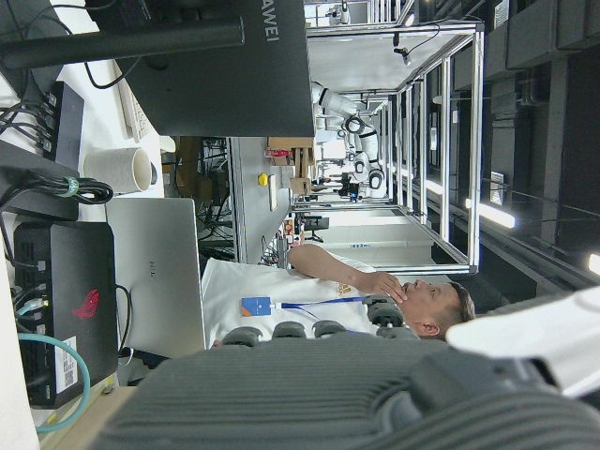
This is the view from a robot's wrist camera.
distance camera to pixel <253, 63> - 68.8 centimeters.
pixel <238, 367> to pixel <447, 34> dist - 198.6 centimeters.
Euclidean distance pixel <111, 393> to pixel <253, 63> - 62.7 centimeters.
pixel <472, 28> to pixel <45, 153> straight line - 167.4 centimeters.
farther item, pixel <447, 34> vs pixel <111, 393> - Pixel <447, 34>.
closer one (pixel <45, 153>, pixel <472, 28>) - Pixel <45, 153>.
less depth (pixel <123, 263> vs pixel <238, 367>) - Pixel <238, 367>.
